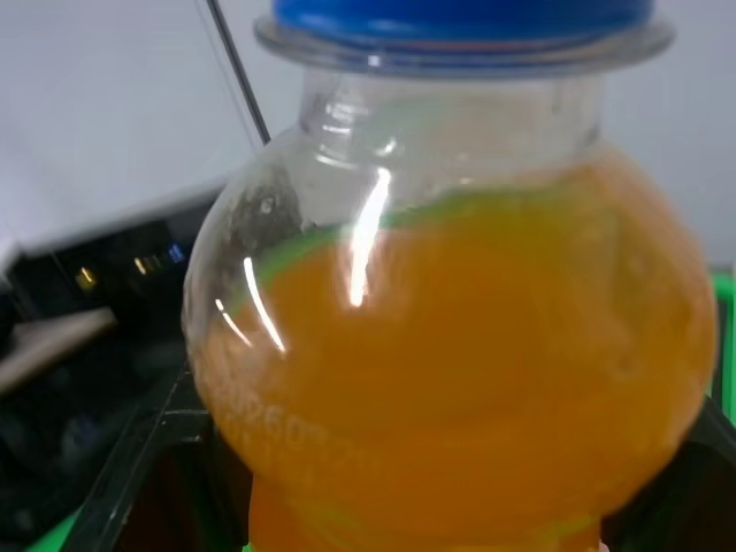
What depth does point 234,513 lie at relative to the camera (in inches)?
2.81

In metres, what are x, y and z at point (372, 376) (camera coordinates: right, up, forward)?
(0.001, -0.015, 0.070)

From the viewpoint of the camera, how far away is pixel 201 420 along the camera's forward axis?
62 millimetres

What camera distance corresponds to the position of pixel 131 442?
6.1 centimetres

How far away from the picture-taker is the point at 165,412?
0.208 ft

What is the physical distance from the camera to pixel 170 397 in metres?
0.066

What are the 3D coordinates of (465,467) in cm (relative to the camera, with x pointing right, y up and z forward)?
(1.4, -2.8, 6.6)

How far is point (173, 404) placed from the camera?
65mm

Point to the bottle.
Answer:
(460, 346)

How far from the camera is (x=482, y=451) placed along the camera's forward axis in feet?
0.211

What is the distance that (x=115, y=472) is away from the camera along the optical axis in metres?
0.061
